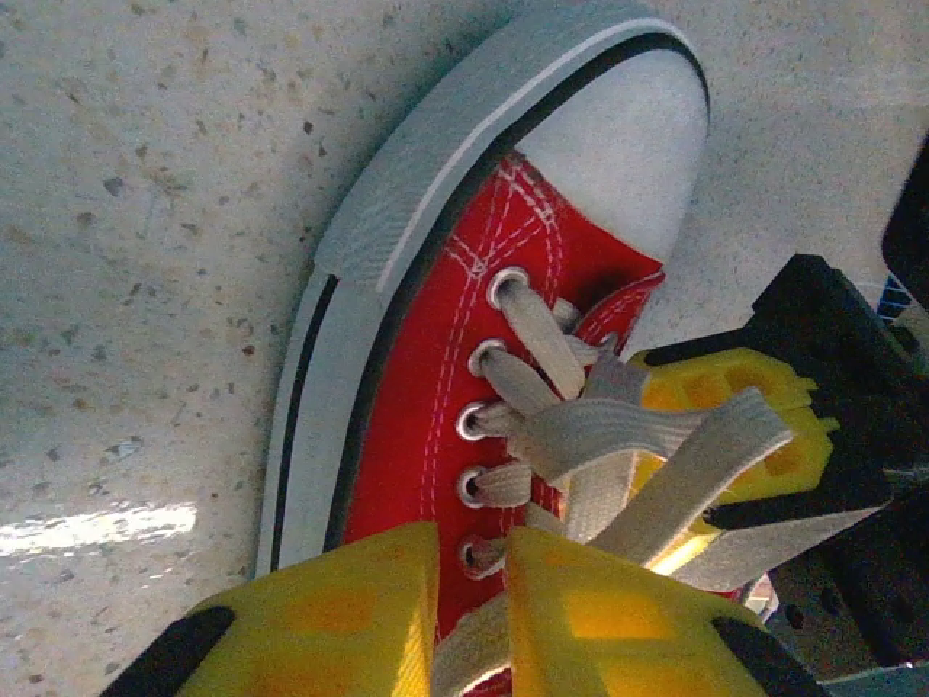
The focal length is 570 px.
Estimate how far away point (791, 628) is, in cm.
16.0
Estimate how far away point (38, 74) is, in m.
0.079
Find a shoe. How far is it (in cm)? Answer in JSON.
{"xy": [495, 250], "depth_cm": 10.8}
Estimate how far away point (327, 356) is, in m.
0.106
